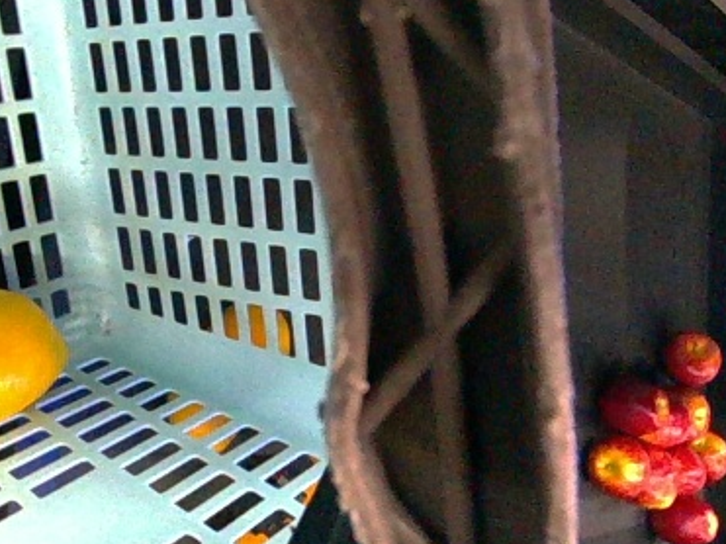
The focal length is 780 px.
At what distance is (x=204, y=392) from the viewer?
0.336 meters

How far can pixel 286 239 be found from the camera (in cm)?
28.7

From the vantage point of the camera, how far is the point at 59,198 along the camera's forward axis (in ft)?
1.107

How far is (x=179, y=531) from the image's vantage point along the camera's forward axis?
26.0cm

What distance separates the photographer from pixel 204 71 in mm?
287

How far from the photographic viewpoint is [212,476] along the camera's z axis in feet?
0.935

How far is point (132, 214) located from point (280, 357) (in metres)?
0.093

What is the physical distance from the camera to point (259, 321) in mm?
308

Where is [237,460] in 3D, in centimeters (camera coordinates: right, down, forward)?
(-4.8, 7.1, 29.4)

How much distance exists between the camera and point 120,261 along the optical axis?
13.73 inches

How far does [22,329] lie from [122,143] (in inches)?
3.47

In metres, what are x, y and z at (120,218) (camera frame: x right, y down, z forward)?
(-0.107, -0.024, 0.340)

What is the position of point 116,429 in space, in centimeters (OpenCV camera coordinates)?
(-10.0, 6.4, 31.2)

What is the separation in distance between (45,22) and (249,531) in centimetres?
22.2

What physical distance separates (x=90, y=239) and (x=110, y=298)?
0.029m

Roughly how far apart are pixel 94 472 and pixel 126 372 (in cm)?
7.4

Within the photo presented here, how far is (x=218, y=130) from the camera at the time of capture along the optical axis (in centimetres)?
29.2

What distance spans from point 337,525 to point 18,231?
0.289 m
